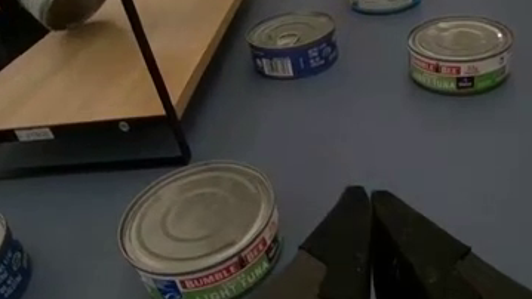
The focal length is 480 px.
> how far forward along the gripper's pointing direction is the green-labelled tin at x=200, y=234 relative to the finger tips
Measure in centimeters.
11.9
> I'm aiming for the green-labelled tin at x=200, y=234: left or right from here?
left
